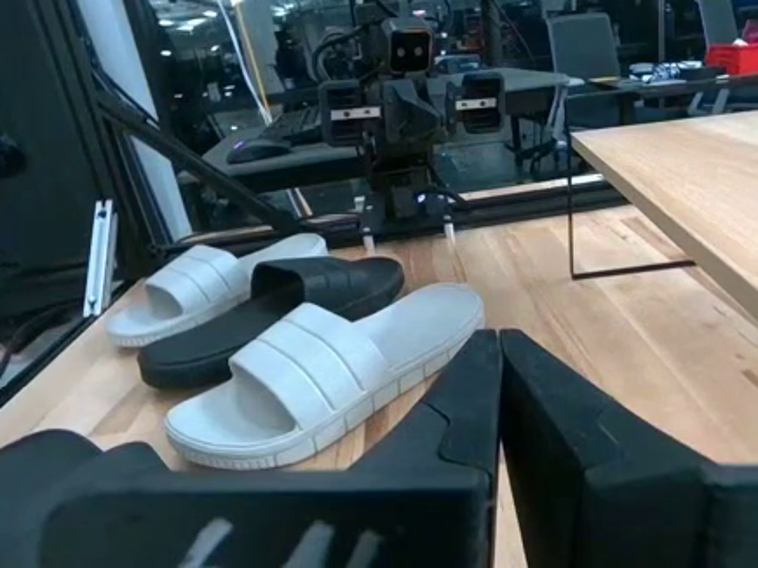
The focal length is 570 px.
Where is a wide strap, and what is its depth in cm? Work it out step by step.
Pixel: (312, 359)
Edge pixels: (274, 394), (360, 329)
Size in the image = sqrt((360 - 274)^2 + (394 - 329)^2) = 108 px
Physical size: about 7.0 cm
Distance = focal length * physical size / size in the image = 570 * 7.0 / 108 = 36.9 cm
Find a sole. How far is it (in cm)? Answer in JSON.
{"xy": [318, 438], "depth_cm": 36.2}
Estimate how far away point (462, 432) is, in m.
0.07
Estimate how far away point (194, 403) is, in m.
0.39
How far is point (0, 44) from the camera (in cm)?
276.9
